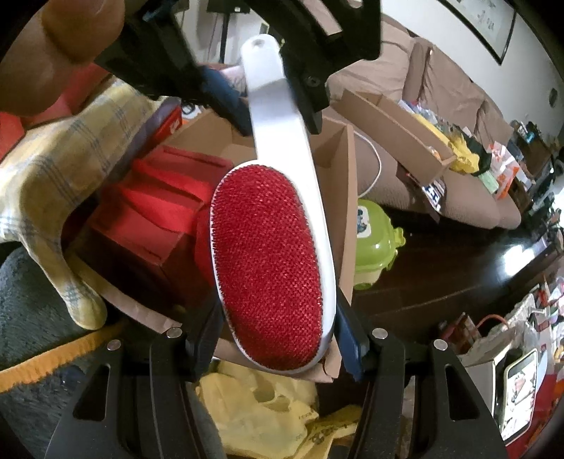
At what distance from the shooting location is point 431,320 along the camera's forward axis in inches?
27.33

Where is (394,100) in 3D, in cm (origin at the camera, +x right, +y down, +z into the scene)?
(49.1, -55.0, 67.5)

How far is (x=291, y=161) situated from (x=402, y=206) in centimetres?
59.6

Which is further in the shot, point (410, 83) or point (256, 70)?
point (410, 83)

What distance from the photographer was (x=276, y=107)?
0.302 feet

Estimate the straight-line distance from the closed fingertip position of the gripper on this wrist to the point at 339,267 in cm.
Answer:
6.4

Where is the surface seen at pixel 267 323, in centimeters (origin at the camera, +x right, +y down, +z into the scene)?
(-0.4, 4.0, 9.1)

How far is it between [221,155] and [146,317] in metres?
0.351

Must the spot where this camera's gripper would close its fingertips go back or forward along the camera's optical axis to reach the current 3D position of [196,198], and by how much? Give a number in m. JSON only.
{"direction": "forward", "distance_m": 0.038}

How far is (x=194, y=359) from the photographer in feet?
0.210

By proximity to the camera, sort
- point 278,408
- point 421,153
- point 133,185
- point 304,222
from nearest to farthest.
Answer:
1. point 304,222
2. point 133,185
3. point 278,408
4. point 421,153

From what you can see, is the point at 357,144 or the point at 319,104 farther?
the point at 357,144

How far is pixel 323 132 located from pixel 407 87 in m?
0.803

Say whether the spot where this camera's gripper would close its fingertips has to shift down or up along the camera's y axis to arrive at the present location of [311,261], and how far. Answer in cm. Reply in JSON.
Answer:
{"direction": "up", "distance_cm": 2.6}

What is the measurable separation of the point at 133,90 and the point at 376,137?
0.583 metres

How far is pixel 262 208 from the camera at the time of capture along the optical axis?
0.294 ft

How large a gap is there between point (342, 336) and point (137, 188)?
192 mm

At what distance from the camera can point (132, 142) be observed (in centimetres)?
20.9

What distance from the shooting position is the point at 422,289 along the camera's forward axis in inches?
30.34

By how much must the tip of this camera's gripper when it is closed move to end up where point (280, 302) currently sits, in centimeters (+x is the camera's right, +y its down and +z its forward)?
(0.1, -0.8, -4.2)

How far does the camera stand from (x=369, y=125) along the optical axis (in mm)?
524

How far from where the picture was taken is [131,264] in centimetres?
16.0

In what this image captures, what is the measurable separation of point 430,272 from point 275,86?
1.074 meters

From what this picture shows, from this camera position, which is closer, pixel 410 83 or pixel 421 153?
pixel 421 153

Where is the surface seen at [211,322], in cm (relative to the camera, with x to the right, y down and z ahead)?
(-2.8, 3.8, 8.5)

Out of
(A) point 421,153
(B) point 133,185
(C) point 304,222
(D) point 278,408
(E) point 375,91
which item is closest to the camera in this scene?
(C) point 304,222

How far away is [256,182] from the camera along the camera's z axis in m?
0.091
